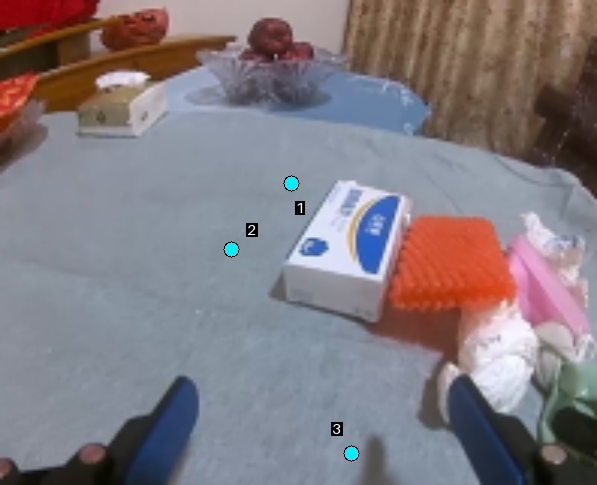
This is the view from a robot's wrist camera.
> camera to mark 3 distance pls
0.139 metres.
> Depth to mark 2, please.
0.253 metres.
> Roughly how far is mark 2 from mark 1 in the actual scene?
0.110 metres.
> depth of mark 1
0.336 metres.
